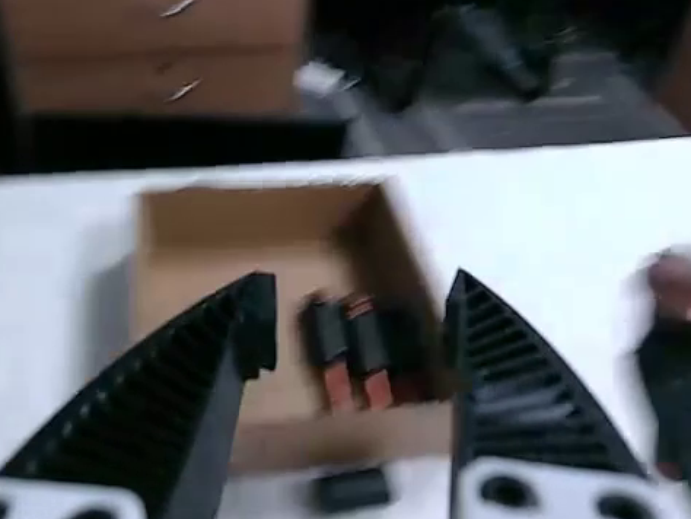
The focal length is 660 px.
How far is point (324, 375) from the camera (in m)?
0.36
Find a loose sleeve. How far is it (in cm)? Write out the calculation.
Position in the image: (353, 489)
Edge pixels: (311, 497), (388, 484)
Size in the image = sqrt((388 - 311)**2 + (497 - 484)**2) = 78 px
Physical size ~ 3.6 cm
Depth = focal length * physical size / size in the image = 660 * 3.6 / 78 = 30.5 cm
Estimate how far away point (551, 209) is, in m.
0.52
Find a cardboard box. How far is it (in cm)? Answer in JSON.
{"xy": [251, 219], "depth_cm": 42.2}
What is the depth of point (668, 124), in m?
2.05
